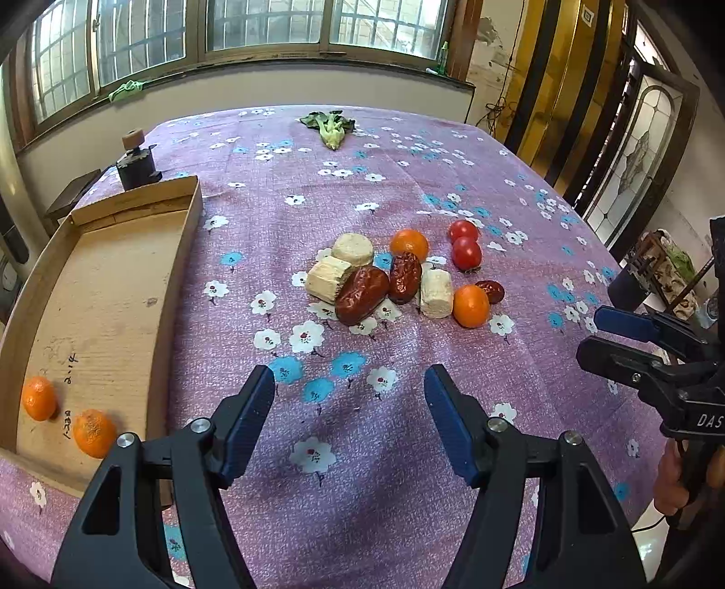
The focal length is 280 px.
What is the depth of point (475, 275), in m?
0.250
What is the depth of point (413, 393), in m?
0.172
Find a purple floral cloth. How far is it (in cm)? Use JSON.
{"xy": [348, 495], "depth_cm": 12.8}
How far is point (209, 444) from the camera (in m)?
0.067
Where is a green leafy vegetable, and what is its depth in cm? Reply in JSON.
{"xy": [331, 125], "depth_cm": 41.7}
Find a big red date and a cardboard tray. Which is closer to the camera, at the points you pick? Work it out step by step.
Big red date: pixel (366, 287), depth ≈ 19.4 cm
Cardboard tray: pixel (124, 324), depth ≈ 17.2 cm
Compare the depths: 17.2 < 19.4
Answer: cardboard tray
